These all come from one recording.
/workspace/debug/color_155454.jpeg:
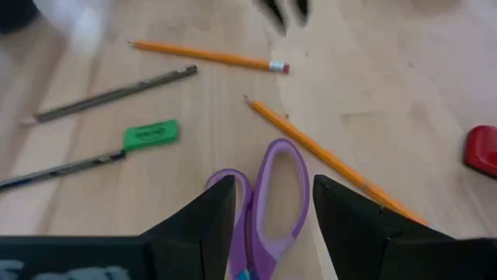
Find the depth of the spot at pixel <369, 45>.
Approx. 263 mm
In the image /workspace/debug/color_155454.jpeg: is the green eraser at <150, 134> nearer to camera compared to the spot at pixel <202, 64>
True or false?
True
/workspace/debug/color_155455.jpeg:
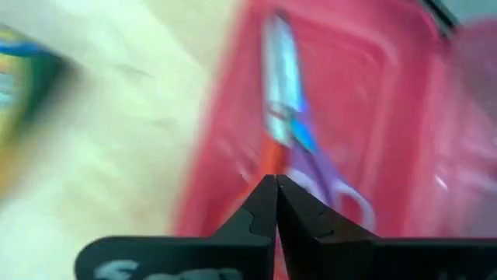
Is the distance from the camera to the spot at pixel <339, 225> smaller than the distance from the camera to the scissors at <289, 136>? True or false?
True
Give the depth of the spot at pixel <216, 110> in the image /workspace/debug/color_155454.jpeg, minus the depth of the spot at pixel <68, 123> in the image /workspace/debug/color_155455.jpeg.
62 mm
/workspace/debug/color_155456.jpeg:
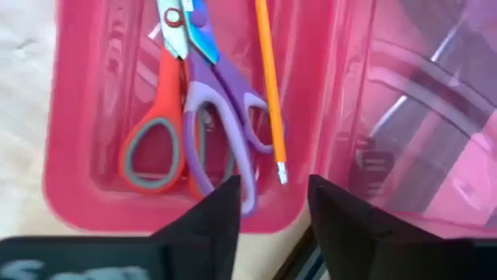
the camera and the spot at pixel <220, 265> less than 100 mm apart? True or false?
True
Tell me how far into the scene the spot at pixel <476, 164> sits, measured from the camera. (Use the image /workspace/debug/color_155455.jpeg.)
Approx. 208 mm
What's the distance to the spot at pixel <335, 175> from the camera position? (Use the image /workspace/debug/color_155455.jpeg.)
Approx. 184 mm
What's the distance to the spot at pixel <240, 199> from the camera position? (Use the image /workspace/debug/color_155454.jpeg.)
Approx. 183 mm
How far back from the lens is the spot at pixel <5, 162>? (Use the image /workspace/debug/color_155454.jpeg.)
Approx. 217 mm
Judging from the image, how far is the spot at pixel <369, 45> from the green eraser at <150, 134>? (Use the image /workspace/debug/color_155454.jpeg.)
Approx. 236 mm
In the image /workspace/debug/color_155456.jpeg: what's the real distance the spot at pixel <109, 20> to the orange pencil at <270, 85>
Approx. 107 mm
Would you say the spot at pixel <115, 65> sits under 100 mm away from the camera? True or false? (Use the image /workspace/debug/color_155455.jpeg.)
False
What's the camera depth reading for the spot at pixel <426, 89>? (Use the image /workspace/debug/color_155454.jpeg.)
Approx. 227 mm
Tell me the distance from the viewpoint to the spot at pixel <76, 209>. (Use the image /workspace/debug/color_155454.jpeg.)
Approx. 191 mm
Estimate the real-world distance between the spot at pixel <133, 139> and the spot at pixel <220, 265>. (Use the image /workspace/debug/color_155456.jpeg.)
Approx. 111 mm
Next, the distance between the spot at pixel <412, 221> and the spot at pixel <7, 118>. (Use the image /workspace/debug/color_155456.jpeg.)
Approx. 318 mm
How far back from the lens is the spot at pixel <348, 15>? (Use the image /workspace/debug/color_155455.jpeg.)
Approx. 205 mm
